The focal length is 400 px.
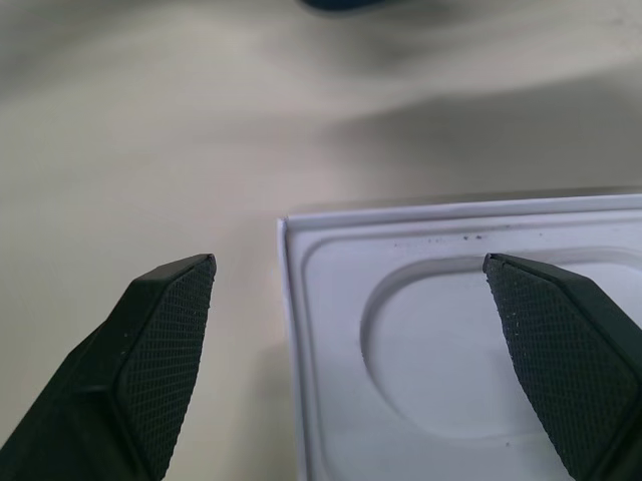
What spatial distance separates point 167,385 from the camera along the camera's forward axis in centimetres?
6.9

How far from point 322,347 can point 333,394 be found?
0.048ft

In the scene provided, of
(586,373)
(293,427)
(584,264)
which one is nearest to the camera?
(586,373)

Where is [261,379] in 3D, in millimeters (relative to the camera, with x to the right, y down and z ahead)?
(-16, 40, 113)

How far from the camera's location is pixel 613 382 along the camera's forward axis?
0.196 feet

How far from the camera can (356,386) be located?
0.117m

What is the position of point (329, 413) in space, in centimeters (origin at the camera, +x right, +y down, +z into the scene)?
(0.4, 4.9, 11.2)

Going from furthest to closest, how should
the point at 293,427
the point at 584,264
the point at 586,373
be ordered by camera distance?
1. the point at 584,264
2. the point at 293,427
3. the point at 586,373

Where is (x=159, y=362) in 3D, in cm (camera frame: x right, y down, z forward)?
(-2.7, 2.1, 6.8)

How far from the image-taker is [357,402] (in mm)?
115

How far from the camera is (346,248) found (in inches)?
5.71

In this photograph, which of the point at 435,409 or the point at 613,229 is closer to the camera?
the point at 435,409

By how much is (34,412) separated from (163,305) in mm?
23

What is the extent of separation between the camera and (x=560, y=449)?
0.070 meters

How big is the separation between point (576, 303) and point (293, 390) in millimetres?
76

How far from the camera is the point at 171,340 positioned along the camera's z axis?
7.2 cm

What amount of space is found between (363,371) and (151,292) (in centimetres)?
7.2

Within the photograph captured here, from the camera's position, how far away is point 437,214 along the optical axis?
0.154 meters

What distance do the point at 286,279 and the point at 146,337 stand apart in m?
0.074

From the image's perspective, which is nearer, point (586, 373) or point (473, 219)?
point (586, 373)

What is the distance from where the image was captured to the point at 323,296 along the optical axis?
133mm

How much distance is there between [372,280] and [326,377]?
1.49 inches
